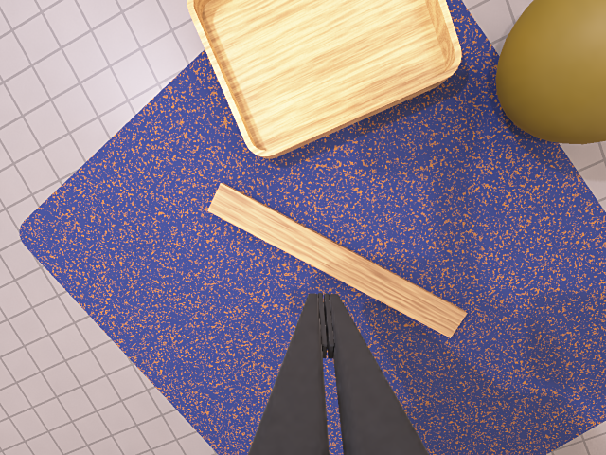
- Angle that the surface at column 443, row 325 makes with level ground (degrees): 0
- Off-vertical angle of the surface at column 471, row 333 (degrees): 90
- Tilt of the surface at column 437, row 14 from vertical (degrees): 1
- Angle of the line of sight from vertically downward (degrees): 9
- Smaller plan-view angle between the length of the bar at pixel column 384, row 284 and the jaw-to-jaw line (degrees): 26
